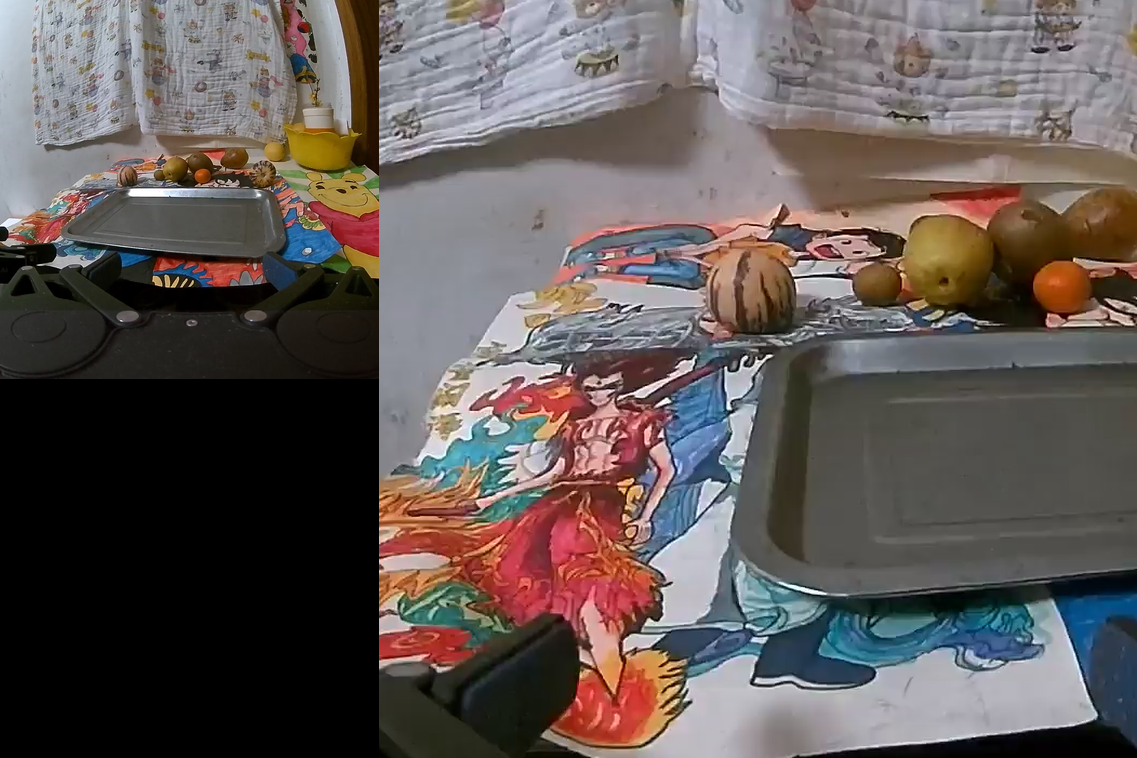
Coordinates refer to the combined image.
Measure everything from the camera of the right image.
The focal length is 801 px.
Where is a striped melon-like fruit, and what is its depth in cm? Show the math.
Pixel: (753, 290)
Edge pixels: (706, 291), (796, 291)
Size in pixels = 796 - 706 = 90 px
Real size ≈ 4.9 cm
Depth = focal length · real size / size in pixels = 801 · 4.9 / 90 = 43.6 cm
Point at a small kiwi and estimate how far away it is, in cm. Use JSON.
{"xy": [877, 281], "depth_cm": 47.1}
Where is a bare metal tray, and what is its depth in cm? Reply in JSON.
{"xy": [1106, 544], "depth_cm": 24.0}
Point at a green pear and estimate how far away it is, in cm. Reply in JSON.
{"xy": [947, 259], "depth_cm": 44.3}
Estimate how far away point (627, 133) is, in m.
0.607
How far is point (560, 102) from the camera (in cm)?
55.6
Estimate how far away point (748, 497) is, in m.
0.268
